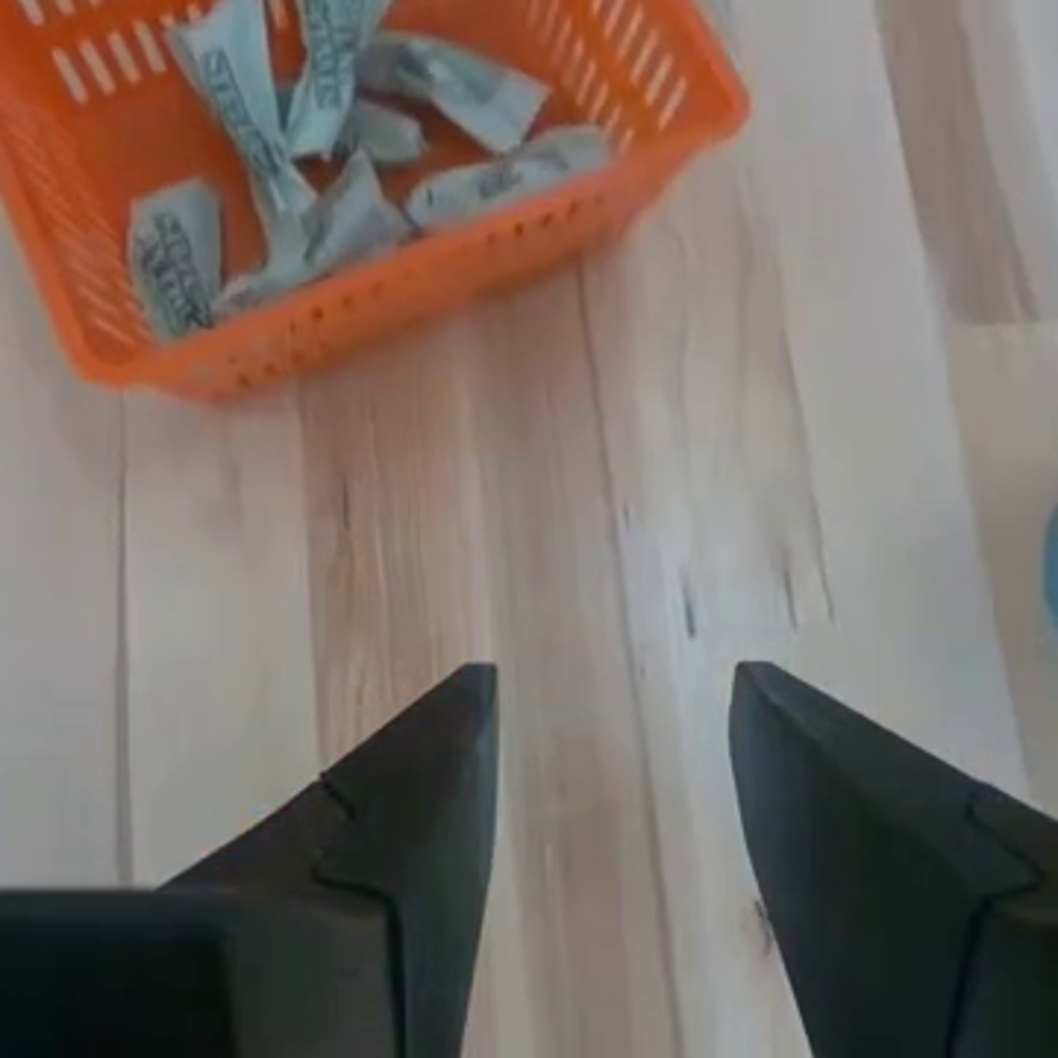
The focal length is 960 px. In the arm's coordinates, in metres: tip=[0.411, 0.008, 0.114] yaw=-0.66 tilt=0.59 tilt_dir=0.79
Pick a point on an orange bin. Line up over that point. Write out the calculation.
Orange bin: at (95, 130)
Going straight down, the gripper lands at: (530, 729)
Gap right in the image ≈ -0.115 m
Gap up in the image ≈ 0.151 m
Image right, in the arm's axes = (cos(yaw), sin(yaw)) = (cos(-0.66), sin(-0.66)) = (0.790, -0.613)
Image up, in the arm's axes = (-sin(yaw), cos(yaw)) = (0.613, 0.790)
Move = gap right * image right + gap up * image up = -0.115 * (0.790, -0.613) + 0.151 * (0.613, 0.790) = (0.002, 0.190) m
Target = tip + move = (0.411, 0.008) + (0.002, 0.190) = (0.413, 0.198) m
Distance to move = sqrt(0.002^2 + 0.190^2) = 0.190 m
Lined up already (within 0.02 m)? 0.190 >= 0.02, so no
